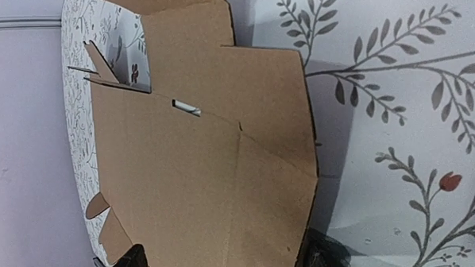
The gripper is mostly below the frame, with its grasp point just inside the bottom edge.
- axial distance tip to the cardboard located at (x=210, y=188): 4.5 cm
